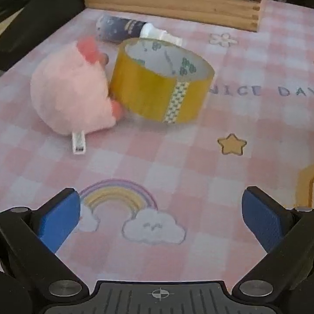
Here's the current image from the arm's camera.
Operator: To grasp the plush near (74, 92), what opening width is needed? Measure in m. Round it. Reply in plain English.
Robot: From the image, the width of the plush near (74, 92) is estimated at 0.07 m.
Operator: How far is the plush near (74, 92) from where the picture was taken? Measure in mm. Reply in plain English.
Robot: The plush near (74, 92) appears at a camera distance of 256 mm.
